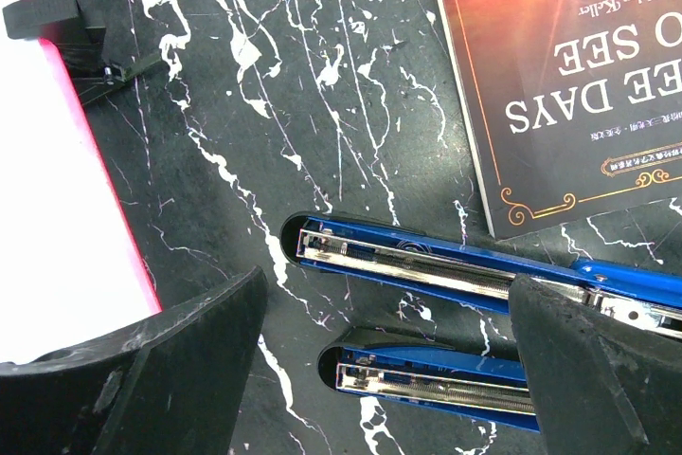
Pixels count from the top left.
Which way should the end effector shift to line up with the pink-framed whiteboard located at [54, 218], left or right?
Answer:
Pretty sure it's left.
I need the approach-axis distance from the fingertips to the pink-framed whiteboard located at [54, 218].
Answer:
37mm.
